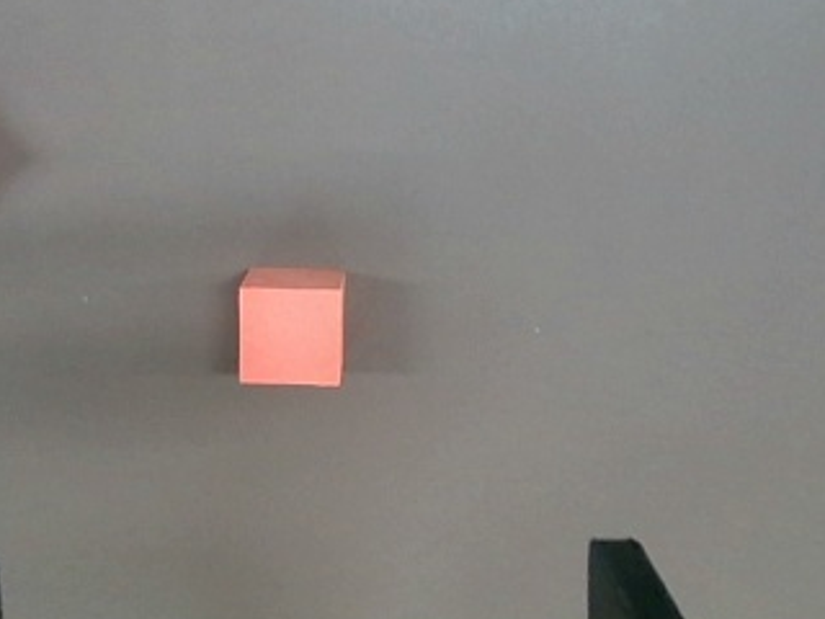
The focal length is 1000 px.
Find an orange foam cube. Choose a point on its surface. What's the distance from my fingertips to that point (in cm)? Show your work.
Where the fingertips would meet: at (296, 560), depth ~ 16.4 cm
Orange foam cube: at (290, 303), depth ~ 59.9 cm
Forward = object depth - fingertip depth = 59.9 - 16.4 = 43.5 cm
Right of the fingertips ~ -3.2 cm
Down from the fingertips ~ 0.3 cm
Distance = sqrt(forward**2 + right**2 + down**2) = sqrt(43.5**2 + (-3.2)**2 + 0.3**2) = 43.6 cm
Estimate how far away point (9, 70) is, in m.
0.640
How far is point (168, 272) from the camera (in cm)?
65.6
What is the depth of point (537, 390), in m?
0.663
